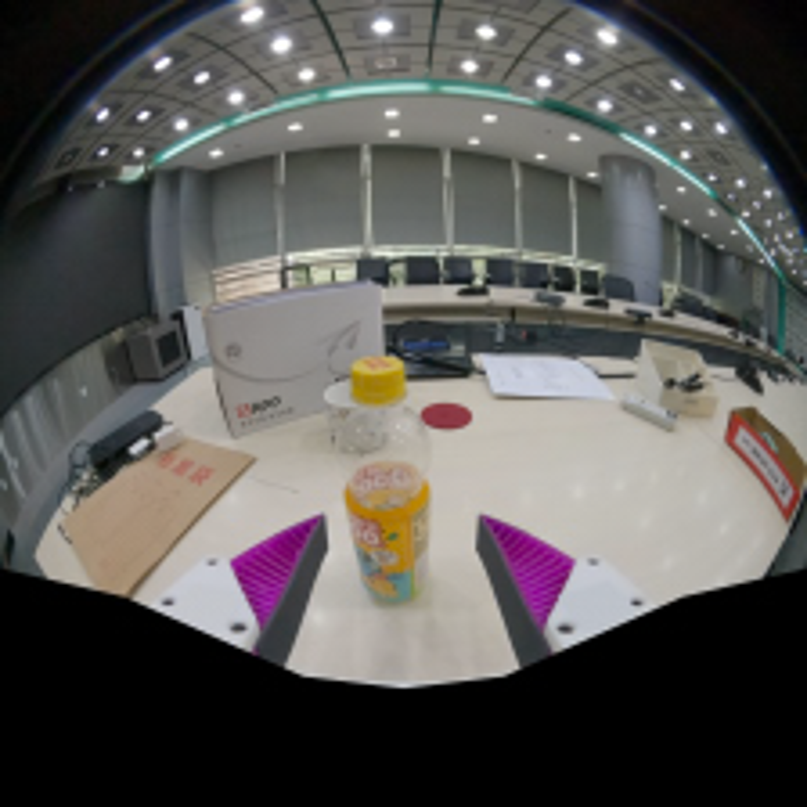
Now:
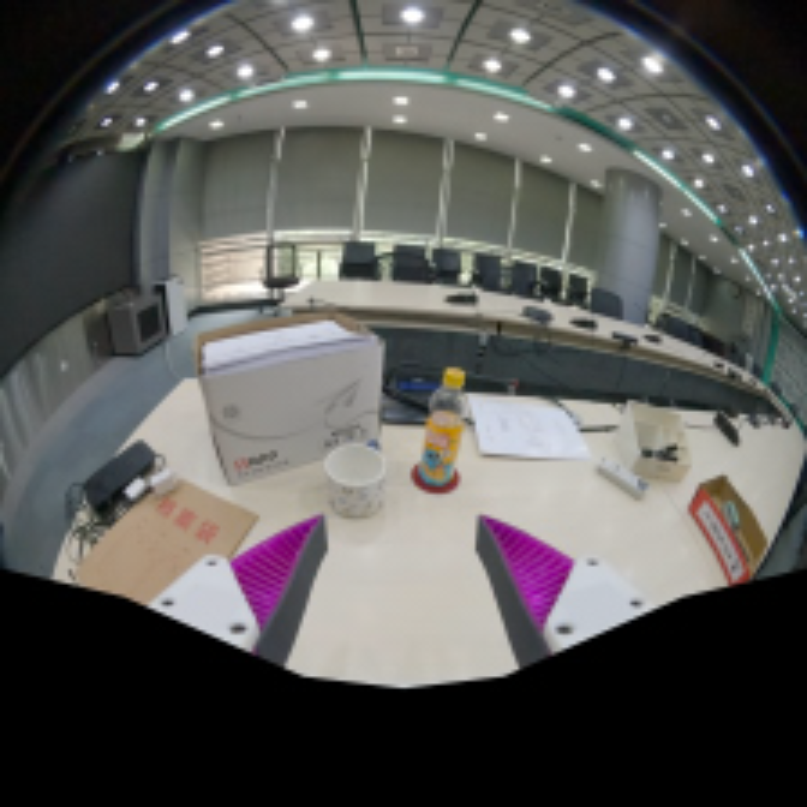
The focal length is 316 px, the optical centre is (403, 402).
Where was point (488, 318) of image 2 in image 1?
[500, 305]
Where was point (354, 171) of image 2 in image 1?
[358, 189]
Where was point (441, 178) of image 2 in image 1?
[443, 187]
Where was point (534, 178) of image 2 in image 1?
[534, 177]
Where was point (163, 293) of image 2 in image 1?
[181, 319]
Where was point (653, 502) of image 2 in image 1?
[686, 434]
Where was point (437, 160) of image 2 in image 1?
[437, 170]
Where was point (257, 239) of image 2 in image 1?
[270, 264]
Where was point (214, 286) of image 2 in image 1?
hidden
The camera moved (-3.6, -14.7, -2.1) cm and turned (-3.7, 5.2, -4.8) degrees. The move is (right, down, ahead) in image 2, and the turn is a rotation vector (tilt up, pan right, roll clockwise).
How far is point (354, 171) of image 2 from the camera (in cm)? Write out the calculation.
Same point in image 1: (358, 189)
Lens distortion: too large to triangulate
Estimated depth ≈ 389.4 cm
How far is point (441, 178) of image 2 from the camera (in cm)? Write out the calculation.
Same point in image 1: (443, 187)
Lens distortion: too large to triangulate
Estimated depth ≈ 422.6 cm
